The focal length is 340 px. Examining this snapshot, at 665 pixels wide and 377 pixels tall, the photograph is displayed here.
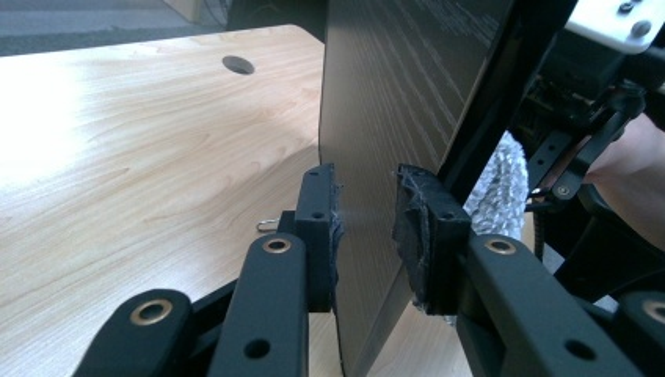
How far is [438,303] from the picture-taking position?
8.3 cm

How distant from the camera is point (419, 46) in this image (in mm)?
100

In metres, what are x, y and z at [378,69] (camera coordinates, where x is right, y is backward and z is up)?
(0.024, -0.173, 0.060)

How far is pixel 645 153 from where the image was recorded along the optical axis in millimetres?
233

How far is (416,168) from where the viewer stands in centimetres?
9.9

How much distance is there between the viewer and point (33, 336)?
0.691ft

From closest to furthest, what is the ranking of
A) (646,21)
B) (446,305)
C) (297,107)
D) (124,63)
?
(446,305) → (646,21) → (124,63) → (297,107)

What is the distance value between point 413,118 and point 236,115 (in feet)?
1.187

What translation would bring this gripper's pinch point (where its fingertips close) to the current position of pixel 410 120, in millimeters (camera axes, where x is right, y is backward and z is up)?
(16, -3, 25)

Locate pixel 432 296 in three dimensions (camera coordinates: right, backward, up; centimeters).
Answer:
(2.4, -8.2, -2.6)

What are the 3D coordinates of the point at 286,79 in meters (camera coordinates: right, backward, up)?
(-0.074, -0.543, 0.174)

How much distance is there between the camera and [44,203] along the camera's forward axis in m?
0.266

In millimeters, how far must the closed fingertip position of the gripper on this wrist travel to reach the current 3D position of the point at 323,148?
297

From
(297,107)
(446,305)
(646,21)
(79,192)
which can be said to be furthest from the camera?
(297,107)

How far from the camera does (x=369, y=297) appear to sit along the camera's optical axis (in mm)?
185

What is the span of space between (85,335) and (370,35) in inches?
10.18

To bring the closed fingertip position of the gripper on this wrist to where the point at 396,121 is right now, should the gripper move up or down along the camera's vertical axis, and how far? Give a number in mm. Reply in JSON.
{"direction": "up", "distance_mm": 29}

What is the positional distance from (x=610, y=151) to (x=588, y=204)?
27.5 centimetres

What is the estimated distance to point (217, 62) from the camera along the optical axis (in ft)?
1.635

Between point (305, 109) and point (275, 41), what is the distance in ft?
0.639

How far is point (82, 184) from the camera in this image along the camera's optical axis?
0.288 meters

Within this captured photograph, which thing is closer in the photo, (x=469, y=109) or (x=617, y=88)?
(x=469, y=109)

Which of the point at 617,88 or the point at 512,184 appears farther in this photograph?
the point at 617,88

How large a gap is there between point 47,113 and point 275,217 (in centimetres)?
23.7

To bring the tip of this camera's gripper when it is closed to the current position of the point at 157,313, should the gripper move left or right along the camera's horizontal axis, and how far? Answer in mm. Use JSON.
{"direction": "left", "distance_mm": 40}

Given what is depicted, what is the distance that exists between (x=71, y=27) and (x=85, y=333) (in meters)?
1.716

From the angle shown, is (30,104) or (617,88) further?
(30,104)
